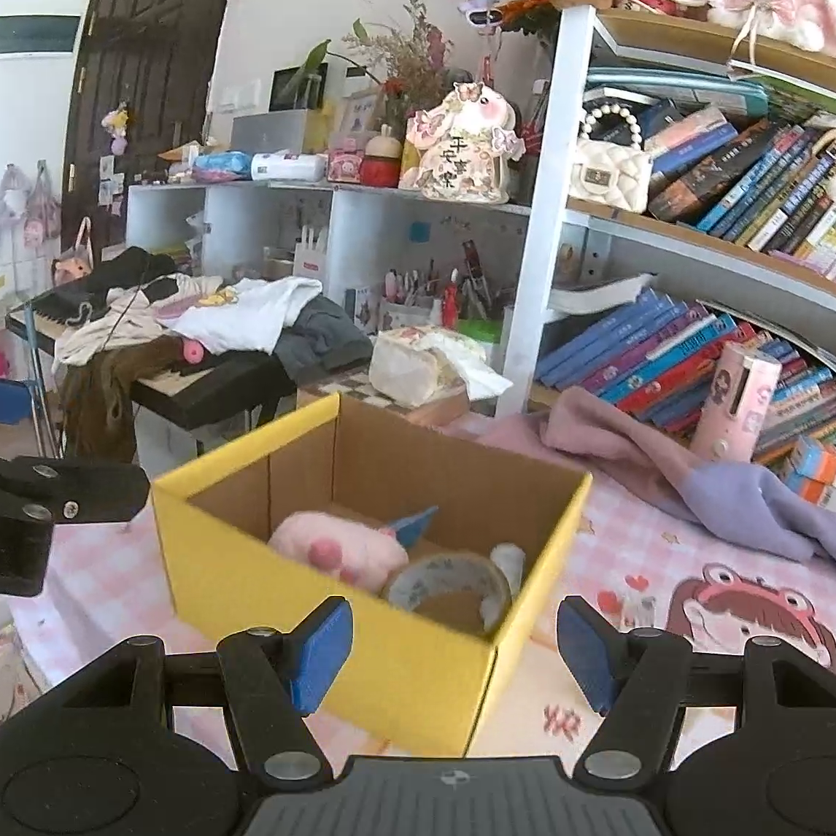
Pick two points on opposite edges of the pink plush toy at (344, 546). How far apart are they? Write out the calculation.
True size ≈ 9.2 cm
Endpoints: (282, 522), (401, 568)
Size in pixels = sqrt((401 - 282)^2 + (568 - 522)^2) = 128 px
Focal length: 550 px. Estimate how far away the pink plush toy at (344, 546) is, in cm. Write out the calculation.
Depth = focal length * true size / size in pixels = 550 * 9.2 / 128 = 39.5 cm
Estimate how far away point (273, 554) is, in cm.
27.9
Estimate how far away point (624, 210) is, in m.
0.615
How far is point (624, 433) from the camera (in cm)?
64.4
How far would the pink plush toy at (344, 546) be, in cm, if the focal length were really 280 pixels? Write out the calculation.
Depth = focal length * true size / size in pixels = 280 * 9.2 / 128 = 20.1 cm
